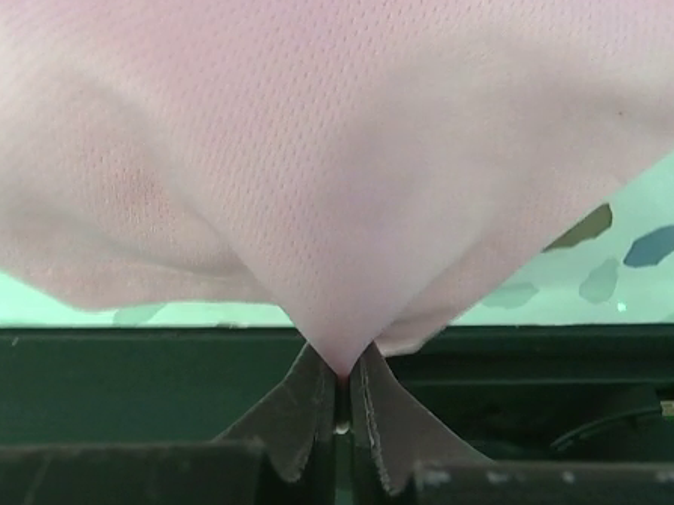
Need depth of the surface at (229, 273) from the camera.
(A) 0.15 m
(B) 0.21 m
A
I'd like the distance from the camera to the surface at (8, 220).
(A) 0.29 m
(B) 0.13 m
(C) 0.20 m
B
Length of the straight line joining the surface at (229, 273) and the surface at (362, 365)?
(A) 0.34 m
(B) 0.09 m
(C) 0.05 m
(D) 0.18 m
C
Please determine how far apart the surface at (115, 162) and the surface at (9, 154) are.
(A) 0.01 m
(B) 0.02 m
B
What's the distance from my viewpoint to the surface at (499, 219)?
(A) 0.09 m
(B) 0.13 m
B
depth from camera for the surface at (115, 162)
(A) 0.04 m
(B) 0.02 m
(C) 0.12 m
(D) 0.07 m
C
